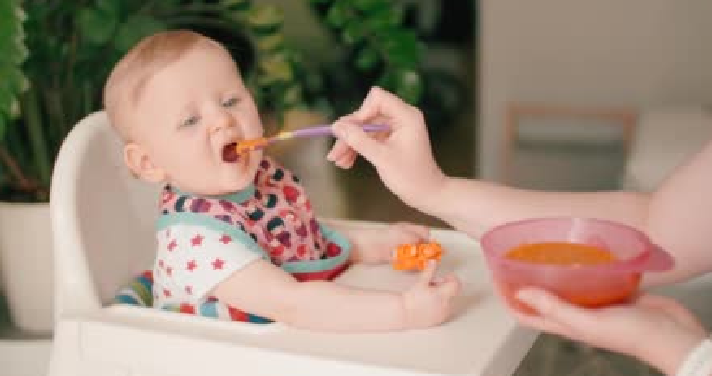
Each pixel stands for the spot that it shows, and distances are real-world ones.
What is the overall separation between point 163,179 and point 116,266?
6.0 inches

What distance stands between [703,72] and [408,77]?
2.26 metres

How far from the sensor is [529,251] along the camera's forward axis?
3.59 ft

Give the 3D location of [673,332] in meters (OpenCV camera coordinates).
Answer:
(0.30, 0.13, 0.99)

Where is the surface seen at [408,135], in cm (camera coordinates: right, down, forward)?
(7, -7, 133)

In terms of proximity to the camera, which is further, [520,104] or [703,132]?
[520,104]

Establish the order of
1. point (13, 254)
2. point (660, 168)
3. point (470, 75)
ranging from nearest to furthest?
point (13, 254) → point (660, 168) → point (470, 75)

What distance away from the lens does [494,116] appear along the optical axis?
408 centimetres

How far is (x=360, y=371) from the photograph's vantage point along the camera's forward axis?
114 cm

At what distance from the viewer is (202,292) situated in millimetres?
1280

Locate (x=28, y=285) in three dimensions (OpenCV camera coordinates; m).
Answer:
(-0.61, 0.18, 1.96)

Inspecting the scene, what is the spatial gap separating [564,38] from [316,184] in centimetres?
114

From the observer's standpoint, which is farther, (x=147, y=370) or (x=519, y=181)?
(x=519, y=181)

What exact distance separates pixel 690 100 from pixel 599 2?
0.50m

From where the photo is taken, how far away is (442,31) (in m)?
6.14

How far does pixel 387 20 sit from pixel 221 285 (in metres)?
0.83

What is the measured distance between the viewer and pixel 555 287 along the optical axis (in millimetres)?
1013

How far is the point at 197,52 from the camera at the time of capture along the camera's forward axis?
1.36 meters

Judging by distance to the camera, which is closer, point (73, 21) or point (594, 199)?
point (594, 199)

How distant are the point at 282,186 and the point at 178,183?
0.17 metres

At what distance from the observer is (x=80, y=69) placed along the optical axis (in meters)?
1.93

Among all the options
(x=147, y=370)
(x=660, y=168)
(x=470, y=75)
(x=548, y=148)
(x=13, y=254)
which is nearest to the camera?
(x=147, y=370)

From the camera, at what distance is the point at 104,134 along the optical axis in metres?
1.45
